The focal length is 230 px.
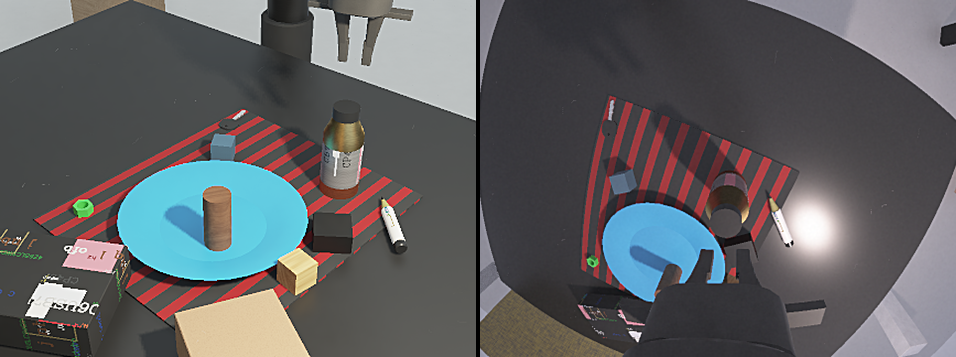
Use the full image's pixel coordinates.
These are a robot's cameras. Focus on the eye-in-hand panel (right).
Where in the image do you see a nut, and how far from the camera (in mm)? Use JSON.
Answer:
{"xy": [592, 261], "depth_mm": 377}

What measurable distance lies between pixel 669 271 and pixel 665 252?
3.1 cm

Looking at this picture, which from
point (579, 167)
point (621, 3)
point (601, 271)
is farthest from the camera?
point (601, 271)

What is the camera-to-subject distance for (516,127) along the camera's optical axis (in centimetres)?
32.1

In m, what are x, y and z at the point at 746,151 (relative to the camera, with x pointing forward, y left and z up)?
(0.298, -0.037, 0.036)

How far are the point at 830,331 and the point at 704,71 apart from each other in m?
0.567

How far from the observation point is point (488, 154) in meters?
0.346

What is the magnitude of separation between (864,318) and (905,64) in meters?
1.423

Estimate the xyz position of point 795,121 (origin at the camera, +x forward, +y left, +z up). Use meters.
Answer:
(0.284, -0.102, 0.076)

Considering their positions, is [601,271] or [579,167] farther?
[601,271]

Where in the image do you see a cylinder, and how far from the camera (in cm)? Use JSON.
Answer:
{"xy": [669, 277], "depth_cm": 32.1}

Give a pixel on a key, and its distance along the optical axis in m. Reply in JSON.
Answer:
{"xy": [610, 124], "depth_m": 0.300}

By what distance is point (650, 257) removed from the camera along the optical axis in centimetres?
35.5

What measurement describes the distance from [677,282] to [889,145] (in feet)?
1.269

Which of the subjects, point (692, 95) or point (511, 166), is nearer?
point (692, 95)

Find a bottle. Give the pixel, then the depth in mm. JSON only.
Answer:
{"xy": [727, 204], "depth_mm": 215}

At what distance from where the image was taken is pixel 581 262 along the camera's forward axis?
1.256 ft

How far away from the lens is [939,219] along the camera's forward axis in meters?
1.186

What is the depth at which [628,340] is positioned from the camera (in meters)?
0.383

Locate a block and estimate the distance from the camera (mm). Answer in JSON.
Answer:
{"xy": [740, 243], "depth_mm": 311}

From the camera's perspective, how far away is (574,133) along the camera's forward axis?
1.031 ft

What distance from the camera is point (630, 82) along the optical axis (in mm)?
287

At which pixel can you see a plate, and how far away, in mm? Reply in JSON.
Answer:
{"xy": [655, 246], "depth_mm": 347}
